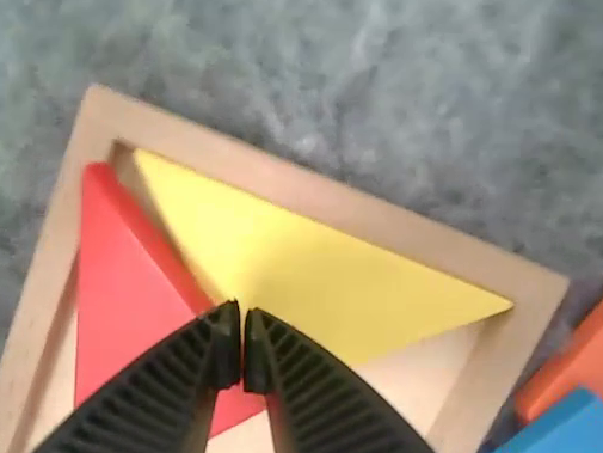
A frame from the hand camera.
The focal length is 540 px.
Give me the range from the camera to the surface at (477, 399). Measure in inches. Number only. 5.6
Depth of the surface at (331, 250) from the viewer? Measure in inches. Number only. 5.2
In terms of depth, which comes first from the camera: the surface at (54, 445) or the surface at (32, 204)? surface at (54, 445)
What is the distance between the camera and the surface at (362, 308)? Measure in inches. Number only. 5.4
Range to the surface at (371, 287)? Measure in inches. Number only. 5.3
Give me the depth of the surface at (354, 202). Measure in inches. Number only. 5.2
